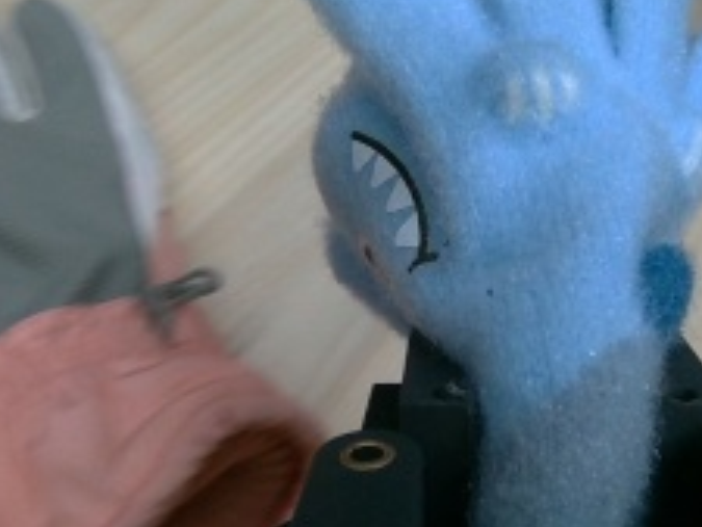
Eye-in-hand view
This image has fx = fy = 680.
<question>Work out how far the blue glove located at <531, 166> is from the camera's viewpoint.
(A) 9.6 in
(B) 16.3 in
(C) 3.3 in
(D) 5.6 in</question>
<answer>C</answer>
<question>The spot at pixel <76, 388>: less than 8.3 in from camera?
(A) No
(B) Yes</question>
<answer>B</answer>
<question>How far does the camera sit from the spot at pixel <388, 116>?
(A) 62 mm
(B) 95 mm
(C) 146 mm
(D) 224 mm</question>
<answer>B</answer>
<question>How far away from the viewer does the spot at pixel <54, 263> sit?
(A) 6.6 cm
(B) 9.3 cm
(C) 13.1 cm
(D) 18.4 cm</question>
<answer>D</answer>
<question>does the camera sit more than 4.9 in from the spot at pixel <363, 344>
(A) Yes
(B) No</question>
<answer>A</answer>
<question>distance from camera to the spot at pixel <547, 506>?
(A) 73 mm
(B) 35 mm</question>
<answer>A</answer>
